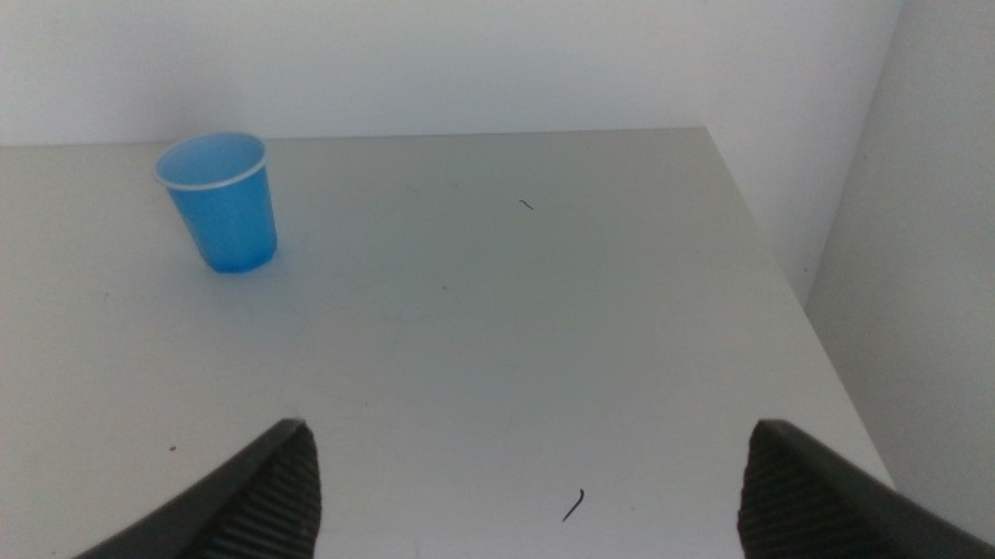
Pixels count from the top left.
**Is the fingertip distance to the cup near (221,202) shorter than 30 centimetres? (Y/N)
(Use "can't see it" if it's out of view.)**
N

